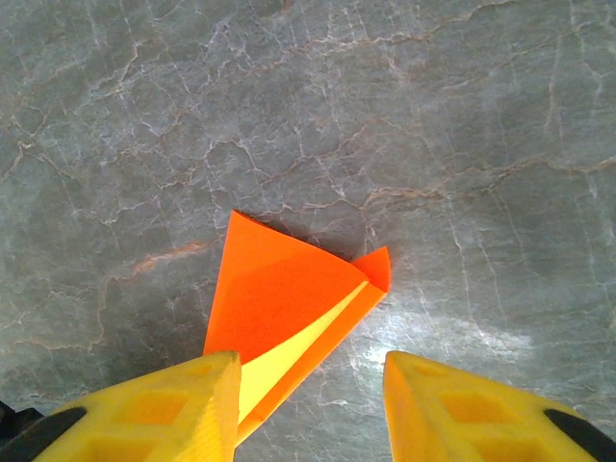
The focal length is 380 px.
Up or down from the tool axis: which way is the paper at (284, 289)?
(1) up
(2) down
2
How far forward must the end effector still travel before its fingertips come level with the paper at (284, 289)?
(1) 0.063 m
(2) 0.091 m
1
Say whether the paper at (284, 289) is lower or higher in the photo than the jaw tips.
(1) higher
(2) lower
1
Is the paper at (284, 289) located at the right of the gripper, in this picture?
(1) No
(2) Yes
1
